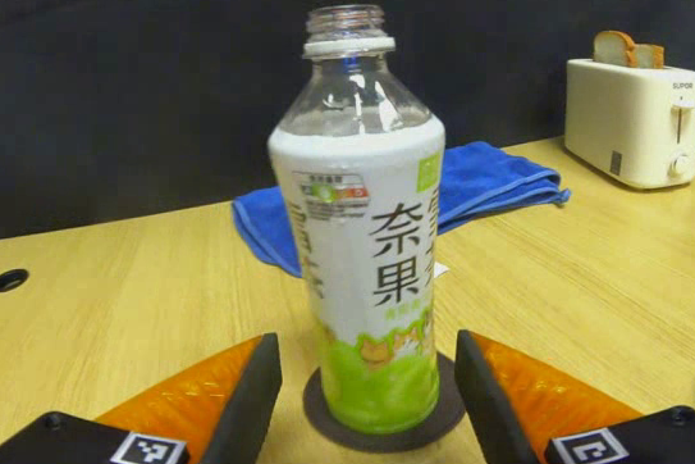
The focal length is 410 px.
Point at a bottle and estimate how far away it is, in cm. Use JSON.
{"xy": [355, 144], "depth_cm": 11.4}
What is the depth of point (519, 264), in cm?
31.9
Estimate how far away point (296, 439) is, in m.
0.176
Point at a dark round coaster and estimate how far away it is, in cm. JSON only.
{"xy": [446, 417], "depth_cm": 17.7}
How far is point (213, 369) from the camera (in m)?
0.117
